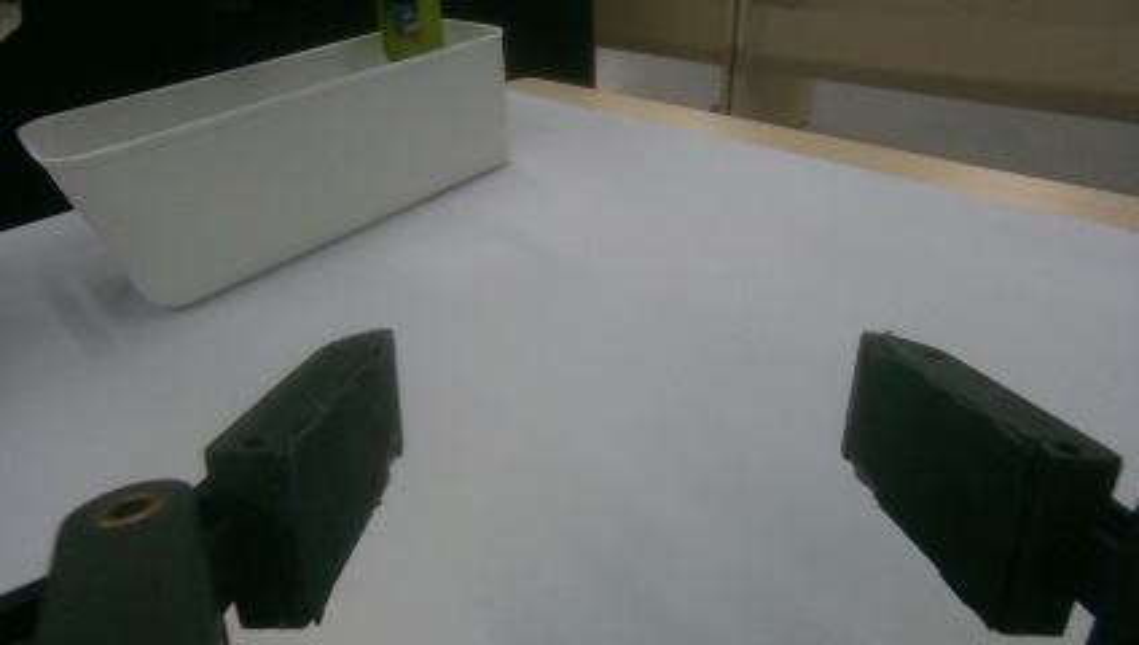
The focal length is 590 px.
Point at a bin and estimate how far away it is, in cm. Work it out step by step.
Location: (283, 162)
Opposite edges: (83, 219), (505, 110)
Apparent size = √((505 - 83)² + (219 - 110)²) = 436 px
True size ≈ 25.8 cm
Distance = focal length × true size / apparent size = 590 × 25.8 / 436 = 34.9 cm
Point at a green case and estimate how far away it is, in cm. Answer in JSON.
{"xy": [409, 28], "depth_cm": 39.9}
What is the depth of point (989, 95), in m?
1.413
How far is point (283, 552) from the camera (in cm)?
6.4
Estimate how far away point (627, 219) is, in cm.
37.4
